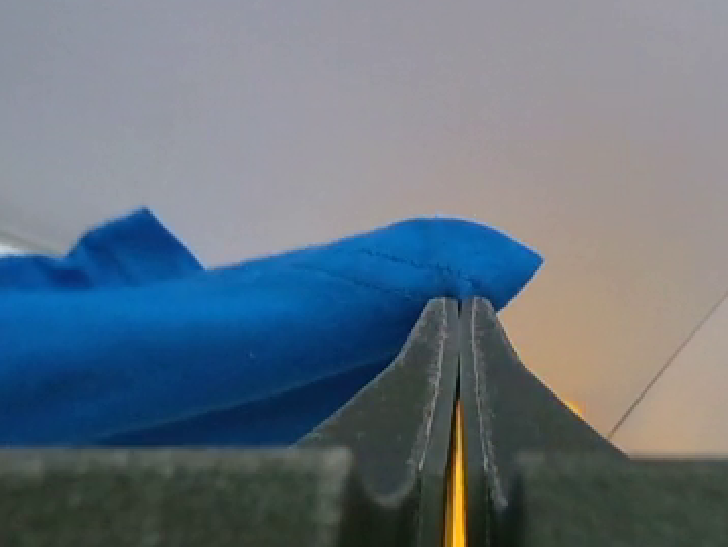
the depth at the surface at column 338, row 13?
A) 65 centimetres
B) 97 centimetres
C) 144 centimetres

A

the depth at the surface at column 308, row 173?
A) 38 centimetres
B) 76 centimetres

B

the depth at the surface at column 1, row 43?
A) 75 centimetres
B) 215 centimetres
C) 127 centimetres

A

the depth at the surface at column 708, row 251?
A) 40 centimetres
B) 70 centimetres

B

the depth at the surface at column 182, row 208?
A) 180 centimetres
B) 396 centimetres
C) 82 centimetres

C

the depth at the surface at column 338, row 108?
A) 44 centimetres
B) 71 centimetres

B

